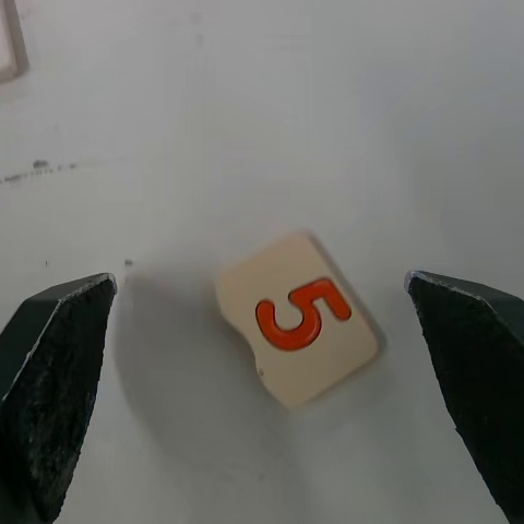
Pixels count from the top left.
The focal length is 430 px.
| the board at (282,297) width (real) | 27 millimeters |
